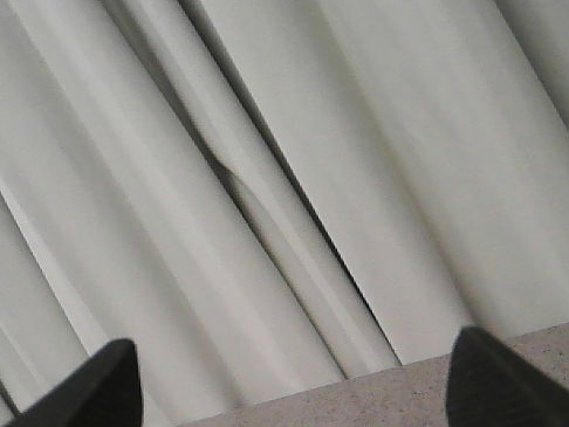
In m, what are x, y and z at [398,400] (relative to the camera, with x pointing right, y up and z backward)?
(0.118, -0.193, -0.588)

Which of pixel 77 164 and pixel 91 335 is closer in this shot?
pixel 77 164

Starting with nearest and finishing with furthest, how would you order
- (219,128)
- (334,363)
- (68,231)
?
(219,128) < (334,363) < (68,231)

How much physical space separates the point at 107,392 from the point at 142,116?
2.012 ft

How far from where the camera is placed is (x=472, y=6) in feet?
1.683

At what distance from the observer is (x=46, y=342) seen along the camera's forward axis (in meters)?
0.850

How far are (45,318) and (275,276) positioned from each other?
0.376m

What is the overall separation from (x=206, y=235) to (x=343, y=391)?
0.245 metres

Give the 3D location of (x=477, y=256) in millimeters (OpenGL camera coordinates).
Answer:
(203, -46, -603)

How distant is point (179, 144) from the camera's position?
0.681 metres

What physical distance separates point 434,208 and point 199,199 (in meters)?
0.272

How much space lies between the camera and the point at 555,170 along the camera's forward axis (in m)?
0.525

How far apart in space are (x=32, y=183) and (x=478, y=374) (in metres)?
0.742

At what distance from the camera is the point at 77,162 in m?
0.740

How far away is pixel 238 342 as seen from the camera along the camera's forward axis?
0.752 m

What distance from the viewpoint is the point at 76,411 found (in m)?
0.086

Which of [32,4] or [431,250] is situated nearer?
[431,250]

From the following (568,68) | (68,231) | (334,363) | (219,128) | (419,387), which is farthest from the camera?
(68,231)

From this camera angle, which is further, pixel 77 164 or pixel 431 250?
pixel 77 164

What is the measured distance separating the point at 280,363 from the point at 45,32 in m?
0.496

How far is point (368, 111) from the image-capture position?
596 mm

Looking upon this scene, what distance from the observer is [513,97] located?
520 mm

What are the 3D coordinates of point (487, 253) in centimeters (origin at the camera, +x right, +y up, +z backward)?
(21.2, -4.2, -59.6)
